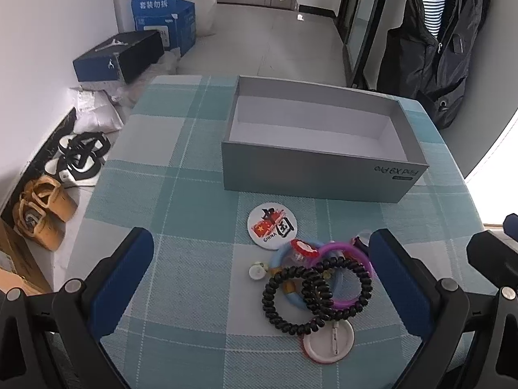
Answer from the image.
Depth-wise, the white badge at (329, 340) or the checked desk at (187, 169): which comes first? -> white badge
